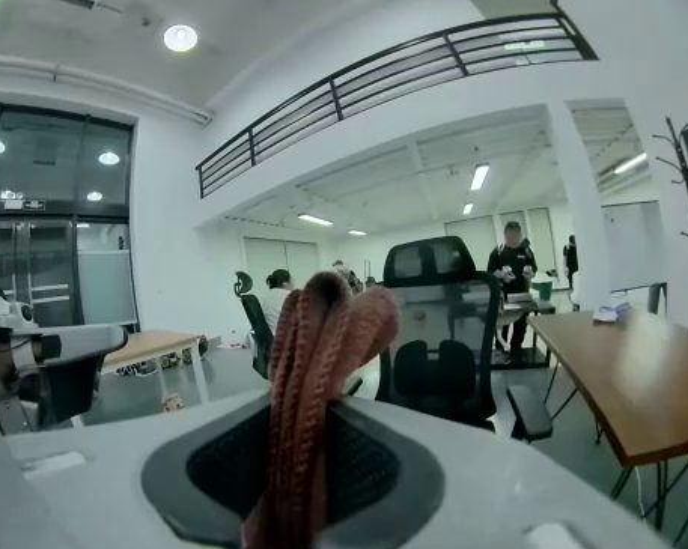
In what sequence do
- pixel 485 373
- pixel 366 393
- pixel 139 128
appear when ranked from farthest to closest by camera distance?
pixel 139 128 → pixel 366 393 → pixel 485 373

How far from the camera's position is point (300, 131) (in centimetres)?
270.5

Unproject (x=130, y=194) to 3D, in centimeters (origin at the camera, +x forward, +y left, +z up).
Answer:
(262.3, 342.3, 135.8)

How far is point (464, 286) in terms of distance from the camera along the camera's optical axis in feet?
2.754

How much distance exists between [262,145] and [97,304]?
3.520 meters

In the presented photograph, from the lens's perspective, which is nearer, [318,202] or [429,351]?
[429,351]

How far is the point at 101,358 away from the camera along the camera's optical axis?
137 mm

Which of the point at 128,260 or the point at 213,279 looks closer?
the point at 128,260

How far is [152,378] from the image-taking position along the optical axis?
2.152 metres

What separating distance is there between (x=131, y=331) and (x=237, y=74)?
474.3 cm

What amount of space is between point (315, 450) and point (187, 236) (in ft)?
14.478

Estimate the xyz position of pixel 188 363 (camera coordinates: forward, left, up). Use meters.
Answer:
(2.769, 2.272, -1.349)

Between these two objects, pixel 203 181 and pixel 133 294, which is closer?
pixel 133 294

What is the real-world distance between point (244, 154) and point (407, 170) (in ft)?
8.376

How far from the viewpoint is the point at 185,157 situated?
3388 millimetres

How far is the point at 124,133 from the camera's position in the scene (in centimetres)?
251.4

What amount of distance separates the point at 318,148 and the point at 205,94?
2.978m

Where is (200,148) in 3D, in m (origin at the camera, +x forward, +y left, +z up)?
(3.677, 2.785, 2.607)

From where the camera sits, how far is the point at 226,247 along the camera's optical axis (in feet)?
13.839

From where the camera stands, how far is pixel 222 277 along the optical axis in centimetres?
405.4

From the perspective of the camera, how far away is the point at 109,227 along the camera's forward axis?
2435 mm

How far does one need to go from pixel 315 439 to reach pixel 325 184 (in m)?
3.722

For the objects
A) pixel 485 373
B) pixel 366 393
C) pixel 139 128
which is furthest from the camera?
pixel 139 128
